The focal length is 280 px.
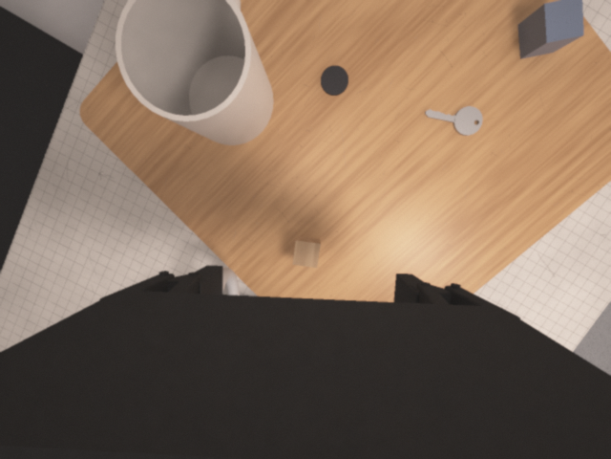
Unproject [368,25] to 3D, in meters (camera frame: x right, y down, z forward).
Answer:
(0.051, -0.163, 0.226)

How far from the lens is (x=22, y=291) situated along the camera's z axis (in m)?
0.268

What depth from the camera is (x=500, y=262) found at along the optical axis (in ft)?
0.825

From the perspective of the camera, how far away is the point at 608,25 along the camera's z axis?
224 millimetres

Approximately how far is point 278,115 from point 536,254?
25.9cm

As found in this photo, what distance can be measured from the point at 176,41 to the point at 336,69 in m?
0.119

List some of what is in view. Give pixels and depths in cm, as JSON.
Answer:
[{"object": "block", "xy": [551, 28], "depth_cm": 20.0}, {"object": "key", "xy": [460, 120], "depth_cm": 23.2}, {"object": "cube", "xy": [306, 251], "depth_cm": 23.3}, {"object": "mug", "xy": [196, 66], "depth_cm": 22.4}, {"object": "coin", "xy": [334, 80], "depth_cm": 23.0}]

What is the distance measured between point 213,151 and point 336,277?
15.5 cm

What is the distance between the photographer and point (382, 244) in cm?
25.1

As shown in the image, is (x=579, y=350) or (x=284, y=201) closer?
(x=284, y=201)

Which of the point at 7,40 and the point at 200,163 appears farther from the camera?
the point at 7,40

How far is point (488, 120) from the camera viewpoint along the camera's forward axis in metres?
0.234

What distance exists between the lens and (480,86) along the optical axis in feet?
0.757

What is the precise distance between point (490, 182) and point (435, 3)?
0.491 feet

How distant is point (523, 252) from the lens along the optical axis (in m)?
0.252

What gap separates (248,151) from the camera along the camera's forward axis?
0.794 ft

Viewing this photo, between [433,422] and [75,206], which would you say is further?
[75,206]

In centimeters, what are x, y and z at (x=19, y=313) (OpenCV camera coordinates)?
(-27.5, 8.0, 27.1)
